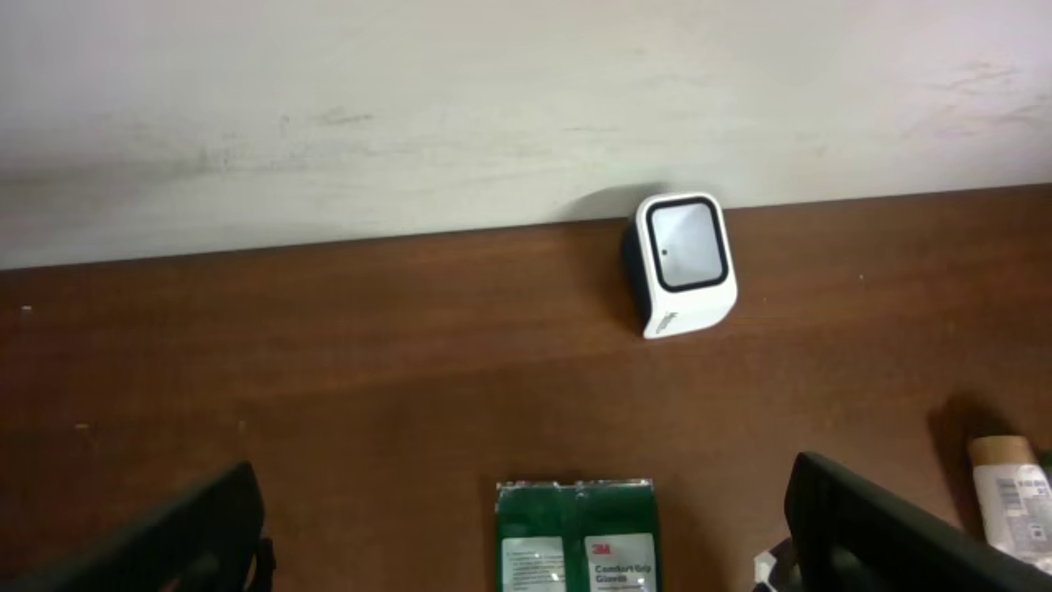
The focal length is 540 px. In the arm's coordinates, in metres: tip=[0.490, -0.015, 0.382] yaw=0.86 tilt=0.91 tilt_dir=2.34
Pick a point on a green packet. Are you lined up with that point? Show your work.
Green packet: pixel (579, 545)
Going straight down, the gripper lands at: (470, 539)
Offset right in the image ≈ 0.092 m
Offset up in the image ≈ -0.004 m
Image right, in the arm's axes = (cos(yaw), sin(yaw)) = (cos(0.86), sin(0.86)) = (0.652, 0.758)
Image up, in the arm's axes = (-sin(yaw), cos(yaw)) = (-0.758, 0.652)
Move = offset right × image right + offset up × image up = 0.092 × (0.652, 0.758) + (-0.004) × (-0.758, 0.652) = (0.063, 0.067) m
New position = tip + move = (0.490, -0.015) + (0.063, 0.067) = (0.553, 0.052) m
Length of the move = √(0.063² + 0.067²) = 0.092 m
Lined up (within 0.02 m)? 0.092 ≥ 0.02, so no
